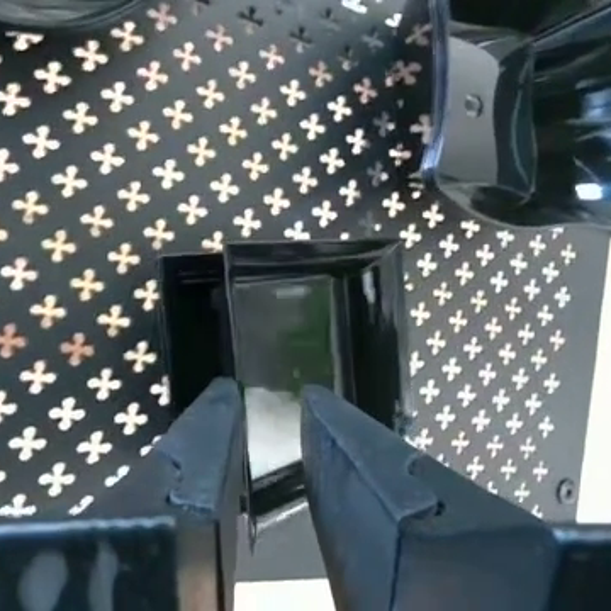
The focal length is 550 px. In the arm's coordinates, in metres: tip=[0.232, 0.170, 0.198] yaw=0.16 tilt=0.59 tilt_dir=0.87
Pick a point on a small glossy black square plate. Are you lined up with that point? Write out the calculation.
Small glossy black square plate: at (277, 367)
Spot straight below the gripper: (202, 388)
Gap right in the picture ≈ 0.021 m
Gap up in the picture ≈ 0.005 m
Picture right, in the arm's axes = (cos(yaw), sin(yaw)) = (cos(0.16), sin(0.16)) = (0.987, 0.159)
Picture up, in the arm's axes = (-sin(yaw), cos(yaw)) = (-0.159, 0.987)
Move = gap right × picture right + gap up × picture up = 0.021 × (0.987, 0.159) + 0.005 × (-0.159, 0.987) = (0.020, 0.008) m
New position = tip + move = (0.232, 0.170) + (0.020, 0.008) = (0.252, 0.178) m
Length of the move = √(0.020² + 0.008²) = 0.022 m
Lined up (within 0.02 m)? 0.022 ≥ 0.02, so no
